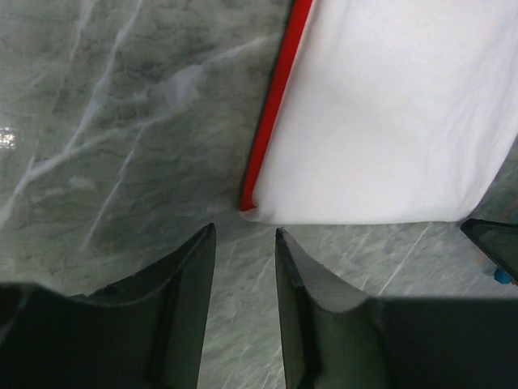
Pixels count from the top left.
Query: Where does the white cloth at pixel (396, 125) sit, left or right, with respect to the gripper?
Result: right
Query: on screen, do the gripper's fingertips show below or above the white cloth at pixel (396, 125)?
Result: below
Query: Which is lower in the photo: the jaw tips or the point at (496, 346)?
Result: the point at (496, 346)
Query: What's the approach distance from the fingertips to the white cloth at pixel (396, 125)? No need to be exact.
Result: 7 centimeters
